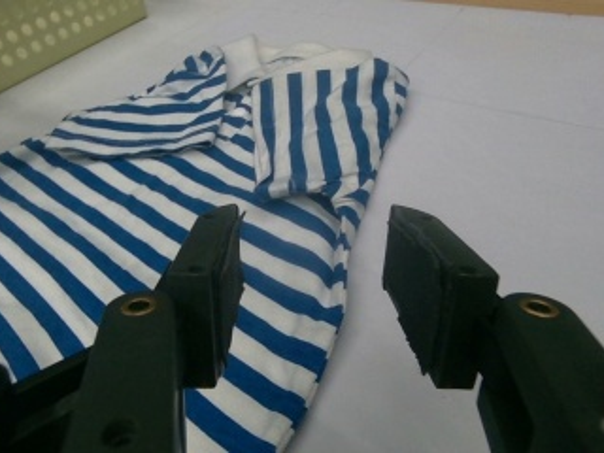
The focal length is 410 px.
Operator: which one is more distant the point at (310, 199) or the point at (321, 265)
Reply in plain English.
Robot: Comparing the point at (310, 199) with the point at (321, 265), the object at greater depth is the point at (310, 199).
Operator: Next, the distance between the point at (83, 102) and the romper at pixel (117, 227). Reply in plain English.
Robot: The distance of the point at (83, 102) from the romper at pixel (117, 227) is about 173 millimetres.
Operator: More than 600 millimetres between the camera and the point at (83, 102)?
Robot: no
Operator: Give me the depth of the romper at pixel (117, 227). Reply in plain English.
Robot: The romper at pixel (117, 227) is at a depth of 215 millimetres.
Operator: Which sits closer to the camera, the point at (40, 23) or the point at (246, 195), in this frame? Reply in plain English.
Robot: Of the point at (40, 23) and the point at (246, 195), the shallower in depth is the point at (246, 195).
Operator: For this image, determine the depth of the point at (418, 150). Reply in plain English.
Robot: The point at (418, 150) is at a depth of 234 millimetres.
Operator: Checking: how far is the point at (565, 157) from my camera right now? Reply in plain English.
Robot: Relative to the camera, the point at (565, 157) sits at a depth of 216 millimetres.
